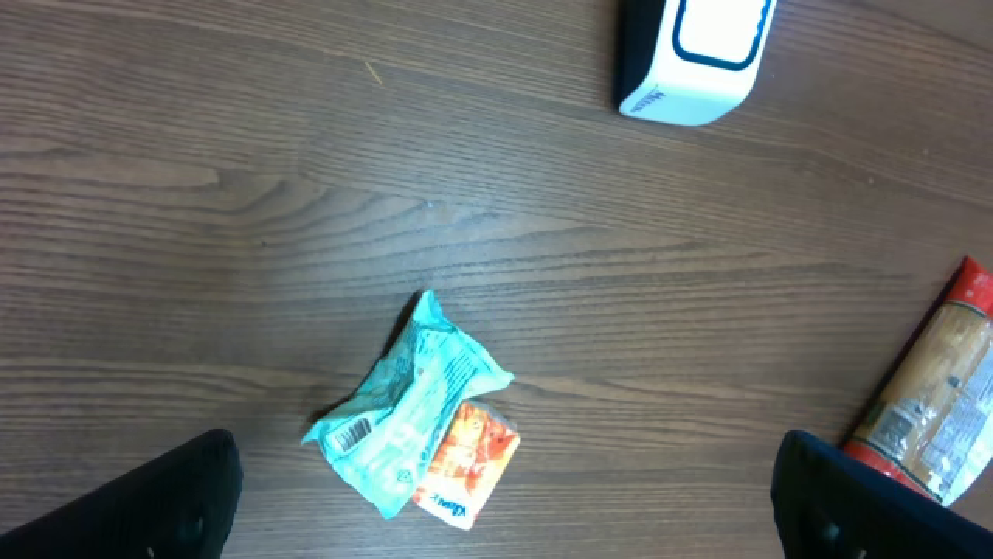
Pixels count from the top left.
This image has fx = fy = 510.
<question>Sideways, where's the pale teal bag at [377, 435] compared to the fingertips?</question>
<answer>Left by 3.0 inches</answer>
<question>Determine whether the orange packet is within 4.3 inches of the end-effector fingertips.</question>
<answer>No</answer>
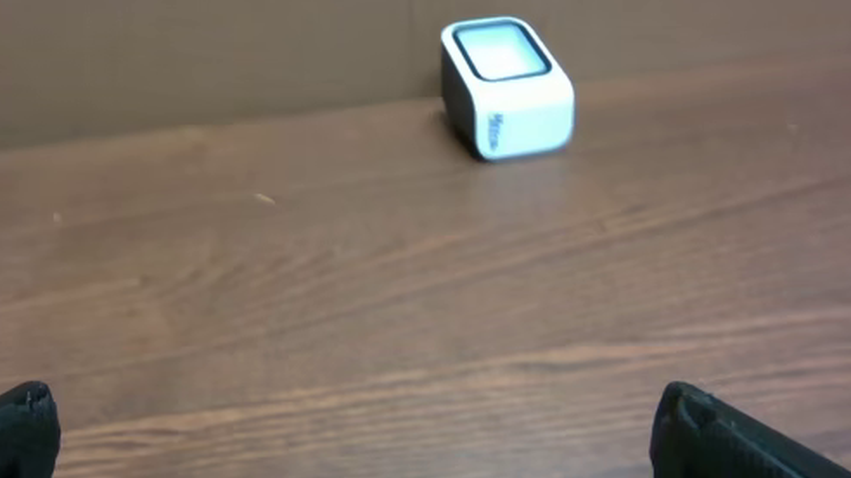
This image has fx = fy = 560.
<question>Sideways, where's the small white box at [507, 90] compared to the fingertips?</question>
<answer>Right by 5.3 inches</answer>
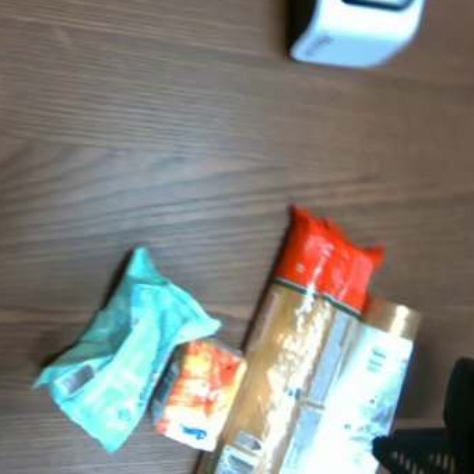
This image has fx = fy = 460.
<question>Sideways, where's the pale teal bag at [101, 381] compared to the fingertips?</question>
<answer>Left by 2.7 inches</answer>
